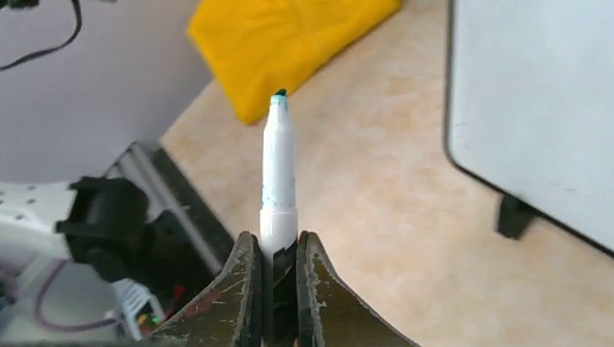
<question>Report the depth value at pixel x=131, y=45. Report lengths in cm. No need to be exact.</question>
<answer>About 75 centimeters.</answer>
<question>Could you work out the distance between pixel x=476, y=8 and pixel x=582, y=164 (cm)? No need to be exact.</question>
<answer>About 13 centimeters.</answer>
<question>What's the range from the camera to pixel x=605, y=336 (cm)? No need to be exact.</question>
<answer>About 33 centimeters.</answer>
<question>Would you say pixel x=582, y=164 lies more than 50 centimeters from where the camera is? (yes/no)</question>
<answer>No.</answer>
